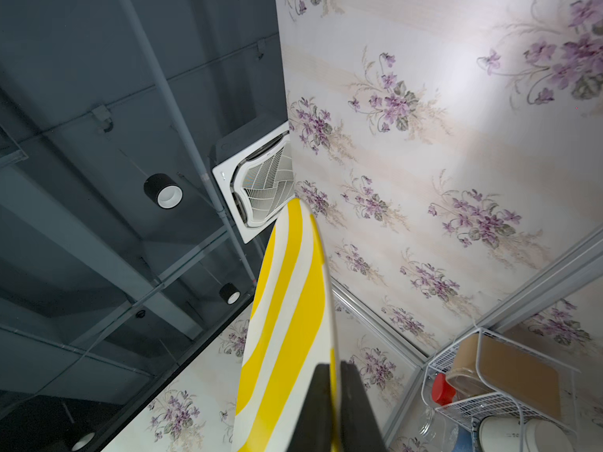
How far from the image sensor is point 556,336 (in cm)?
40.9

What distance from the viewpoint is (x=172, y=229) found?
9.429 ft

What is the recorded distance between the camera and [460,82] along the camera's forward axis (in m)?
0.314

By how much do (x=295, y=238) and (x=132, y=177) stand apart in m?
2.716

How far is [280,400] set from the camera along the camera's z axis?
142 millimetres

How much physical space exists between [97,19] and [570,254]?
257.6 centimetres

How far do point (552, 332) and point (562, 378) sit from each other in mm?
71

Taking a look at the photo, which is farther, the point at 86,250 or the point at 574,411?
the point at 86,250

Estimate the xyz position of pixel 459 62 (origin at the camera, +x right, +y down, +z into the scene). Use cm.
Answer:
(19.4, -18.7, 30.2)

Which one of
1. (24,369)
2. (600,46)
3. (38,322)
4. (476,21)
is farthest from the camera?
(38,322)

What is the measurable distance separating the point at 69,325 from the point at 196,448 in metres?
2.349

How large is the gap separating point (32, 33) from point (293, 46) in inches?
81.79

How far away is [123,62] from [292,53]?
2.136 meters

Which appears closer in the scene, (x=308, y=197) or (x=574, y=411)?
(x=574, y=411)

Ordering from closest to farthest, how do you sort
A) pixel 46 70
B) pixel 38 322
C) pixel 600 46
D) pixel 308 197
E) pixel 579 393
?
pixel 600 46 < pixel 579 393 < pixel 308 197 < pixel 46 70 < pixel 38 322

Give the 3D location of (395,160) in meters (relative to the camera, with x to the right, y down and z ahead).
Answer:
(0.171, -0.109, 0.457)

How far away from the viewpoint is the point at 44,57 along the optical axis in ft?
5.861

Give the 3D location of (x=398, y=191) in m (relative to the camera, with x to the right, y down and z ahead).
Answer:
(0.190, -0.062, 0.492)

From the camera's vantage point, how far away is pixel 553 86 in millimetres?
250

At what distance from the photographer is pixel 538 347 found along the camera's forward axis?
1.461 feet

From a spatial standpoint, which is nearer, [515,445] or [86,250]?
[515,445]

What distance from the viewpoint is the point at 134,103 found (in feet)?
7.210

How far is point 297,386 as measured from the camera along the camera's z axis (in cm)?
12.7
